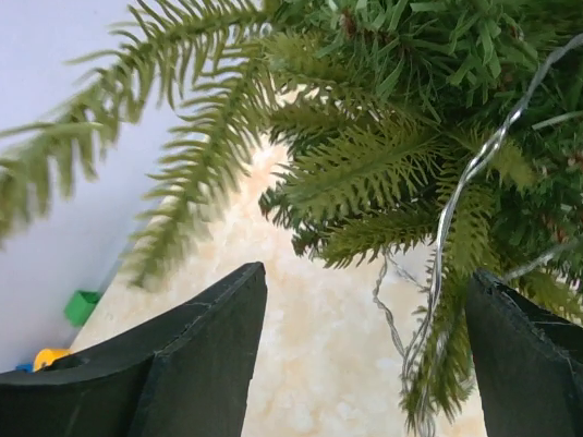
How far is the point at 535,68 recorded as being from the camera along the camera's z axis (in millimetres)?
133

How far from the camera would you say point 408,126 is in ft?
0.502

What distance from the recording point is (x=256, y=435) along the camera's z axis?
1.731 ft

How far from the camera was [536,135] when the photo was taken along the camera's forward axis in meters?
0.140

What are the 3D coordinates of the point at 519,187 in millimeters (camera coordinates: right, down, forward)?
(74, -10, 145)

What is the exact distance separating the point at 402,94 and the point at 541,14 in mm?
47

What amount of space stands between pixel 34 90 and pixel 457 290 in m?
0.555

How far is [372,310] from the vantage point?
0.492m

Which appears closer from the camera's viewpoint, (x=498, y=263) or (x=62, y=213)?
(x=498, y=263)

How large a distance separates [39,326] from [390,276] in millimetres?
510

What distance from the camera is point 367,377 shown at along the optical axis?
476 millimetres

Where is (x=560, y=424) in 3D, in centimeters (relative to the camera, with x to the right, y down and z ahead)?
(4.4, 3.4, 7.1)

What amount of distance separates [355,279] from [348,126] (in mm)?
374

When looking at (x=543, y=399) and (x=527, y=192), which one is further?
(x=527, y=192)

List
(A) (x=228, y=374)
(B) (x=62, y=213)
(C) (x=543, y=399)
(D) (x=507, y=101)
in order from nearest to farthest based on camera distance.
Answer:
(C) (x=543, y=399)
(A) (x=228, y=374)
(D) (x=507, y=101)
(B) (x=62, y=213)

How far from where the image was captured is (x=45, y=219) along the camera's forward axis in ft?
2.093

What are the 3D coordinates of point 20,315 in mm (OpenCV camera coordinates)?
(-356, 129, 681)

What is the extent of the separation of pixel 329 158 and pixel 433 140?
36mm

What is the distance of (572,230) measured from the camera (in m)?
0.148

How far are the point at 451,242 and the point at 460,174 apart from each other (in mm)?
25

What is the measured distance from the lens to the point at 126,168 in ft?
2.224

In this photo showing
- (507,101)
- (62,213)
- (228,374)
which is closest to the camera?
(228,374)

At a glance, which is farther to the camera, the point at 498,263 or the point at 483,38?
the point at 498,263
